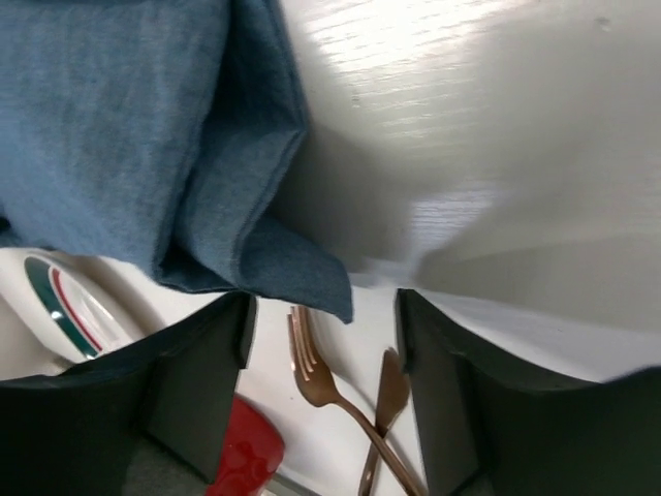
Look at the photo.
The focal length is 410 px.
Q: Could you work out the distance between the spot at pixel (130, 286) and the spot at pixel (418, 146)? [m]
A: 0.284m
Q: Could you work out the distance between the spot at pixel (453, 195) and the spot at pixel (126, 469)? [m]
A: 0.105m
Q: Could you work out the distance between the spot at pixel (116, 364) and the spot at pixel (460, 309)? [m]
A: 0.112m
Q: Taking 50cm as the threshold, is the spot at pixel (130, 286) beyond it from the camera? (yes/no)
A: No
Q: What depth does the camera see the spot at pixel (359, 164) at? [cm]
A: 13.8cm
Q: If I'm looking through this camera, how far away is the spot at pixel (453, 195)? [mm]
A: 125mm
